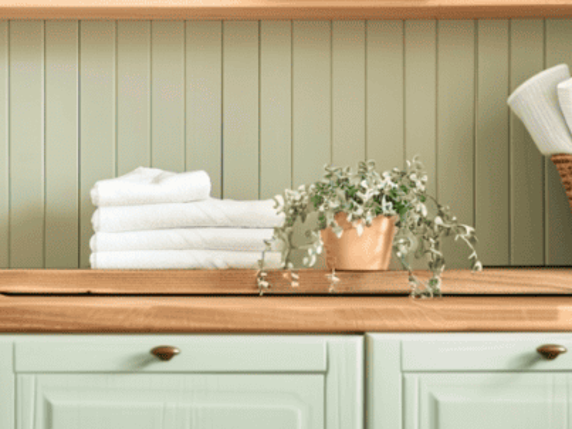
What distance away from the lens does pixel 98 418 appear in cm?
153

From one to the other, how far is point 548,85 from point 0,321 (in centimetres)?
120

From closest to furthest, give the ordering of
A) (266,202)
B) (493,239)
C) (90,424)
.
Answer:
(90,424), (266,202), (493,239)

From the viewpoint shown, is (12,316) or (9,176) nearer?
(12,316)

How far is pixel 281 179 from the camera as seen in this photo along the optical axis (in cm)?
218

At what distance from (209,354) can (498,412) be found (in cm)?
47

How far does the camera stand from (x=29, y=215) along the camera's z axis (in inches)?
82.2

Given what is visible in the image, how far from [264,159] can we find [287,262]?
25 centimetres

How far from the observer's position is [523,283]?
5.96 feet

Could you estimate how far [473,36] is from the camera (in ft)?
7.40

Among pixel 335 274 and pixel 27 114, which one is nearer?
pixel 335 274

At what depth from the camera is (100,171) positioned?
2119mm

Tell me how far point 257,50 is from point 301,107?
0.53 feet

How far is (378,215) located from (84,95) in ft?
2.45

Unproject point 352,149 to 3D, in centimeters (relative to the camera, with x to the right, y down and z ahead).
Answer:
(14, -15, 221)

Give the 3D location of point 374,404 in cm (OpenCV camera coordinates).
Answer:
(14, 31, 160)

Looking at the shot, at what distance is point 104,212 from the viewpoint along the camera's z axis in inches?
72.1

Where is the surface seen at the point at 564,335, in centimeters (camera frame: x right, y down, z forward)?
(44, 20, 165)

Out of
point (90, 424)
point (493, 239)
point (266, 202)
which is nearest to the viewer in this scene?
point (90, 424)

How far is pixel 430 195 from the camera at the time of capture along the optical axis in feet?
7.33

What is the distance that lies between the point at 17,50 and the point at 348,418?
1102 millimetres

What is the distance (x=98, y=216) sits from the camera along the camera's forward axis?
1.84 m

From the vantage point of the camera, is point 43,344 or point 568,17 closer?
point 43,344
